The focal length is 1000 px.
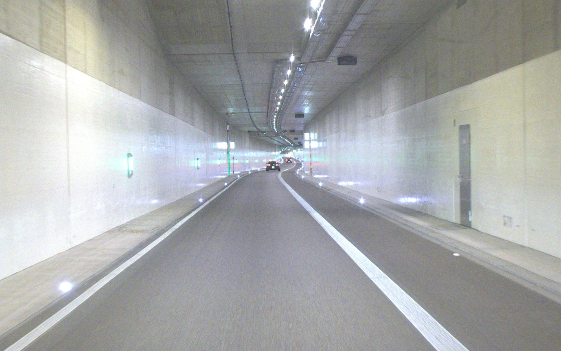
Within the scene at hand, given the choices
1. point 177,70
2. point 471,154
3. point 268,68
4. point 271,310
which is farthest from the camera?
point 268,68

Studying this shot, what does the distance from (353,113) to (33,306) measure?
42.6 meters

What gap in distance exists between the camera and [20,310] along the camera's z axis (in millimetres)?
10192

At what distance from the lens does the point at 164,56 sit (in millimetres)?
30190

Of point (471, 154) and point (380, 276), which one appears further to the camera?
point (471, 154)

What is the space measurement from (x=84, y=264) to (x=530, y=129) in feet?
25.1

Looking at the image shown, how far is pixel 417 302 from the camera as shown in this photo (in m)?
10.9

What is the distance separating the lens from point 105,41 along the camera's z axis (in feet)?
64.9

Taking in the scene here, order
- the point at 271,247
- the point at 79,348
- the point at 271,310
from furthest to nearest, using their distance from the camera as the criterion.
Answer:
1. the point at 271,247
2. the point at 271,310
3. the point at 79,348

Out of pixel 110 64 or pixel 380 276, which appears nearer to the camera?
pixel 380 276

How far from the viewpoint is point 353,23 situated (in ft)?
84.1

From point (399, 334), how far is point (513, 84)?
9875 millimetres

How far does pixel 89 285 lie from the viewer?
40.1 feet

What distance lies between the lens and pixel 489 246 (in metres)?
17.4

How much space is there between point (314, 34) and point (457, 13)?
6136 millimetres

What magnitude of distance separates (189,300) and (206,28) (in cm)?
1996

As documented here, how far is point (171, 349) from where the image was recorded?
833 cm

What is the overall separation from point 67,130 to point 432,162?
44.5ft

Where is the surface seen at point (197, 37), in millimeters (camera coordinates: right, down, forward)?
(-2502, -4122, 30965)

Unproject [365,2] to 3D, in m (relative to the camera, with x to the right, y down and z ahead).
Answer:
(1.92, -3.73, 22.20)

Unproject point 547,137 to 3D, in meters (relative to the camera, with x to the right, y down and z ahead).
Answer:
(4.20, -0.53, 15.64)

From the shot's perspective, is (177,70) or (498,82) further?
(177,70)

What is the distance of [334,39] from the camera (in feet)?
96.8
